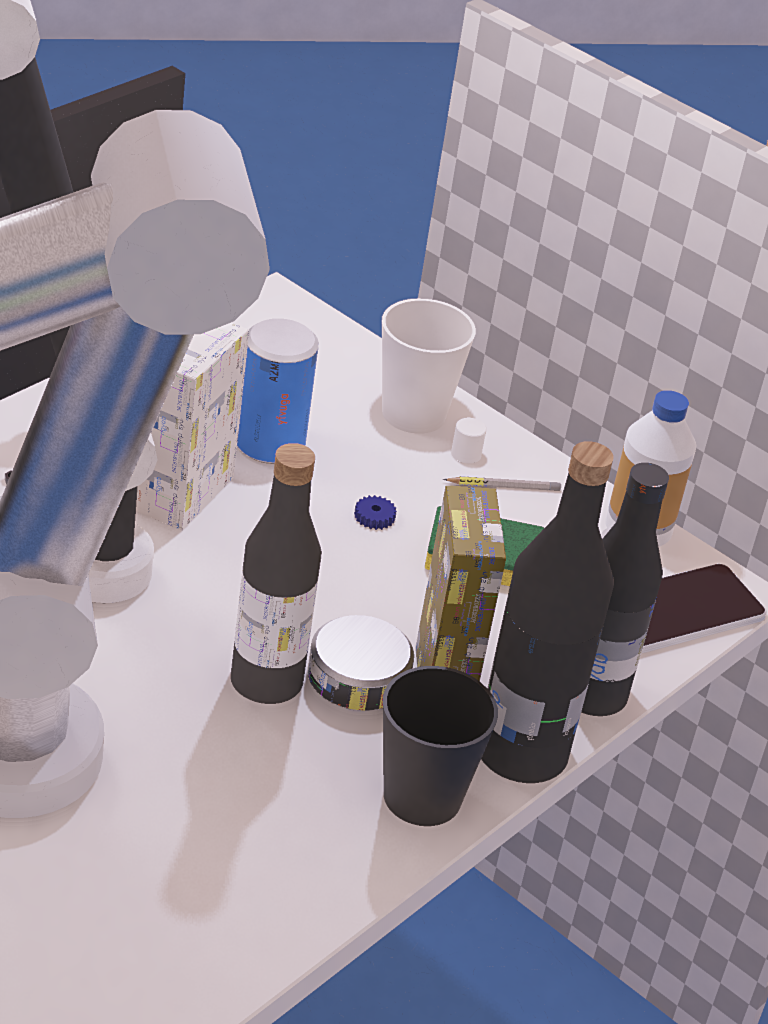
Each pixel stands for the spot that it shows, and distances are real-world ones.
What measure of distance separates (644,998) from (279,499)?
1334 mm

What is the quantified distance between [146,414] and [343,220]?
2715 mm

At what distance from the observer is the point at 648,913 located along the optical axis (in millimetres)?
2637

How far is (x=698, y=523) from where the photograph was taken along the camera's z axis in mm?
2315

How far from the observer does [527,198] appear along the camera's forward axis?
2.294 metres

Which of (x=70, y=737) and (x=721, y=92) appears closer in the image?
(x=70, y=737)

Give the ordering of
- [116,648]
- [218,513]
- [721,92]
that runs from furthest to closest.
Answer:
[721,92] → [218,513] → [116,648]

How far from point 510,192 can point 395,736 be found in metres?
0.899

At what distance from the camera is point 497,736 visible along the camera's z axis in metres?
1.669

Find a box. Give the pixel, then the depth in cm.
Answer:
[197, 429], 181.2 cm

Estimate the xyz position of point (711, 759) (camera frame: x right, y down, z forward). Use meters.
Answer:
(0.377, 0.285, 2.450)

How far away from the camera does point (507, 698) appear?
1641mm

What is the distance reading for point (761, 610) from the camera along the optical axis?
1874mm

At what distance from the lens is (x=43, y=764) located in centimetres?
158.7

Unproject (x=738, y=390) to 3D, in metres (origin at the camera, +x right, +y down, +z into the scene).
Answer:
(0.366, -0.126, 2.201)

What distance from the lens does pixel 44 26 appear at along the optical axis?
447.3 cm

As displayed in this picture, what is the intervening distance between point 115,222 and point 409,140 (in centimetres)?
311.1

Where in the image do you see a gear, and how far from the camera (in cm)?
(375, 512), 190.9 cm

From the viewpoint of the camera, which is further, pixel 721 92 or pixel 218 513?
pixel 721 92
